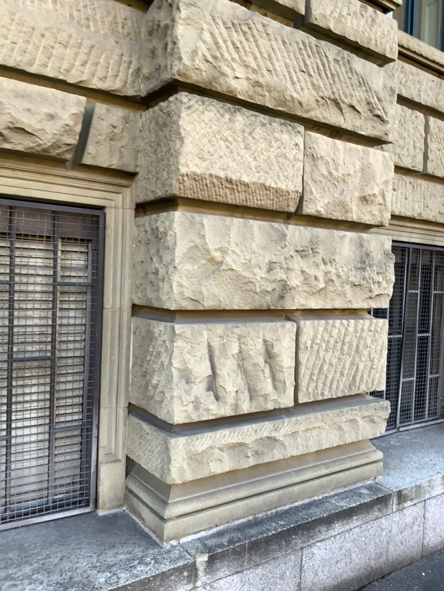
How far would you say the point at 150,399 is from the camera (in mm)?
2318

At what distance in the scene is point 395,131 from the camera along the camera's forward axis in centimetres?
361

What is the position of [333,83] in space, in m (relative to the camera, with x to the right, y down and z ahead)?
(0.61, -1.13, 2.69)

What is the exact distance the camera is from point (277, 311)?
99.5 inches

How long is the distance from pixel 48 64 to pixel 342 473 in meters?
2.64

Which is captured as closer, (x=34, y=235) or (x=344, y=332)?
(x=34, y=235)

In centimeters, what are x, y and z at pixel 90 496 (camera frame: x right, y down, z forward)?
(-68, 109, 258)

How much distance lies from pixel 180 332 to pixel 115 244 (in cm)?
63

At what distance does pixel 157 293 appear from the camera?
2287 mm

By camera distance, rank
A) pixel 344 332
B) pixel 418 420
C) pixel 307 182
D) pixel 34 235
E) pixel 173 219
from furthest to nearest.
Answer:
pixel 418 420 > pixel 344 332 > pixel 307 182 > pixel 34 235 > pixel 173 219

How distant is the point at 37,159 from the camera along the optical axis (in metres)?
2.20

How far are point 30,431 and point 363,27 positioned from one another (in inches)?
114

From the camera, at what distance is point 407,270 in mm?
3988

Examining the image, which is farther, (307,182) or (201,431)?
(307,182)

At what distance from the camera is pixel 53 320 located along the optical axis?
2488mm

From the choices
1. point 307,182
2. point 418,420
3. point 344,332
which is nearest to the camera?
point 307,182

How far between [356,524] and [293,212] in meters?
1.77

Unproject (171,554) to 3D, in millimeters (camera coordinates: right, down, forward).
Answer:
(-217, 1152, 2137)

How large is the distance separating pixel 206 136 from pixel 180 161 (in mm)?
168

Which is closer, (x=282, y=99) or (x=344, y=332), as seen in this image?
(x=282, y=99)

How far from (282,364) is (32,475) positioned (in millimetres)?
1381

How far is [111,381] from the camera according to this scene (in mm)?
2553

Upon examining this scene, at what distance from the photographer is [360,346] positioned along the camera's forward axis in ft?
9.66
